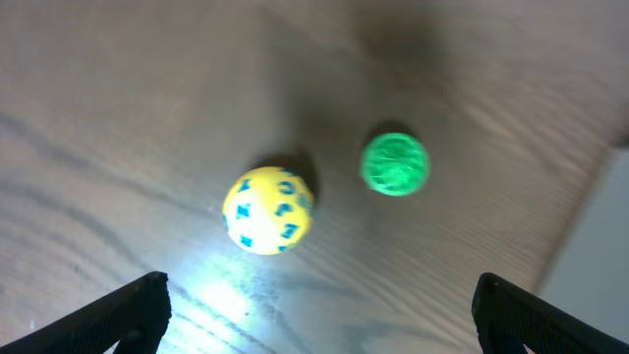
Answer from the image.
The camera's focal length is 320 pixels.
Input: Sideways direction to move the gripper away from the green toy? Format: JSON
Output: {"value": "left"}
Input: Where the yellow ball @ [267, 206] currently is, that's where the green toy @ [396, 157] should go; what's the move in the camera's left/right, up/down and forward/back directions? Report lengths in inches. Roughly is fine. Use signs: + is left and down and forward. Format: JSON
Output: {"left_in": 4, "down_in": 1, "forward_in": -2}
